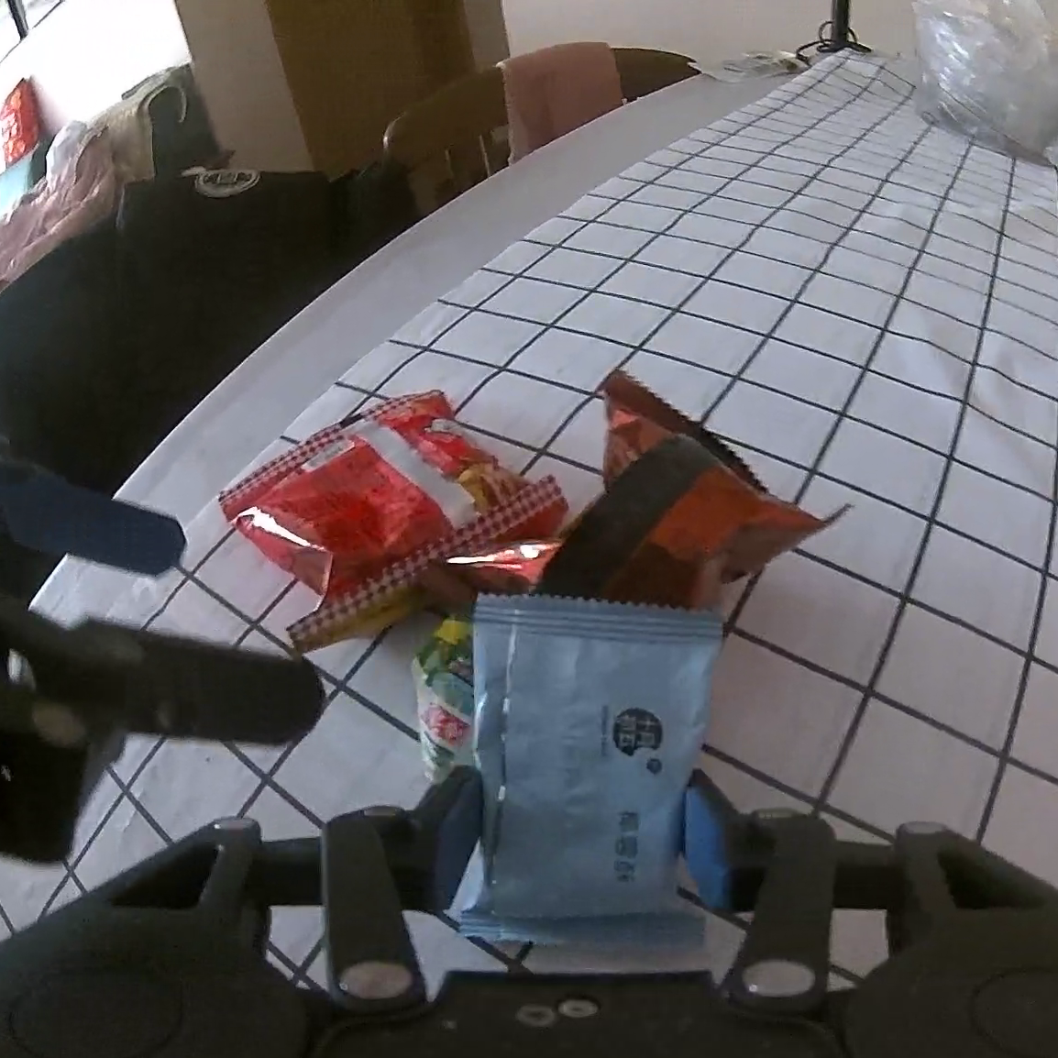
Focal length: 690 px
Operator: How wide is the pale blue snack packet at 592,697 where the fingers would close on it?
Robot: 4.2 cm.
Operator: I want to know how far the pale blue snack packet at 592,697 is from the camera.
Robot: 13.6 cm.
